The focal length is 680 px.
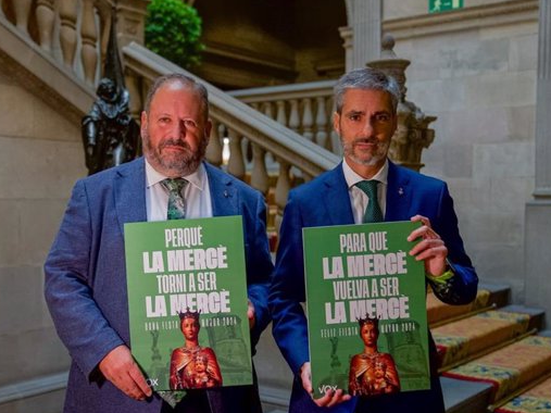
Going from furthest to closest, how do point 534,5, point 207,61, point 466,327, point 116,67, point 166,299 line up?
point 207,61 → point 534,5 → point 466,327 → point 116,67 → point 166,299

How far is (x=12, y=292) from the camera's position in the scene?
410 centimetres

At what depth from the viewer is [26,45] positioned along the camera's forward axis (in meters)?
4.01

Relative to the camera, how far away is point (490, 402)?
4.32m

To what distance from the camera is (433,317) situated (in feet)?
17.0

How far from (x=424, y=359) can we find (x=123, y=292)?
0.75 metres

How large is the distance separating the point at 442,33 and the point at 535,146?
1431 mm

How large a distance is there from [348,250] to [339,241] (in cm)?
3

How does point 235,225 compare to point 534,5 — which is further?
point 534,5

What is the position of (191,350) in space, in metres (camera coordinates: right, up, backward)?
(-0.19, -0.33, -1.56)

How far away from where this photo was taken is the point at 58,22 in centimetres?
442

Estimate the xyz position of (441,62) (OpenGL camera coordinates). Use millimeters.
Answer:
(1639, 1421, -6889)

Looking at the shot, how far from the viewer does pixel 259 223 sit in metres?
1.90

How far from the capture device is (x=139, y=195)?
1.76m

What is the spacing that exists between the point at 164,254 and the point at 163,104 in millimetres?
365

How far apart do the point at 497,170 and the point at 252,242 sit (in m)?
5.25

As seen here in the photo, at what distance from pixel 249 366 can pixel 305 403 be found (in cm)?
32

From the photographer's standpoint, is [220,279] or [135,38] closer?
[220,279]

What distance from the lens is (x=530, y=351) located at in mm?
5395

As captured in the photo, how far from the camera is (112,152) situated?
3.53m

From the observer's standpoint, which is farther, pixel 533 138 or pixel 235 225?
pixel 533 138

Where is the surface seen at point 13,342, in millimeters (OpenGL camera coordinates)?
(-1604, -836, -4110)

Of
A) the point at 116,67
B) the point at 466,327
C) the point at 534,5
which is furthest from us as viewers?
the point at 534,5
